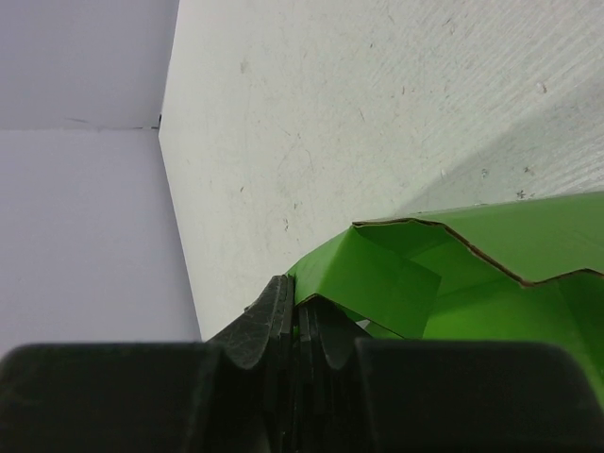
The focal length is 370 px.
**Question:** Estimate the camera's range to the spot at 291,89.
[A] 63.9 cm [B] 29.7 cm
**Answer:** [B] 29.7 cm

**Question:** does the camera sit more than 41 cm from the spot at 266,57
[A] Yes [B] No
**Answer:** [B] No

**Question:** How far off is the spot at 114,66 from the spot at 165,300?
[A] 72.4 cm [B] 46.5 cm
**Answer:** [B] 46.5 cm

**Question:** For this image, is the spot at 348,51 less than 30 cm away from the camera?
[A] Yes [B] No
**Answer:** [A] Yes

**Question:** I'm trying to tell which is farther from the camera, the spot at 416,84 or the spot at 114,66.
[A] the spot at 114,66 [B] the spot at 416,84
**Answer:** [A] the spot at 114,66

**Question:** Is the spot at 165,300 less than 100 cm out from the lens?
[A] Yes [B] No
**Answer:** [A] Yes

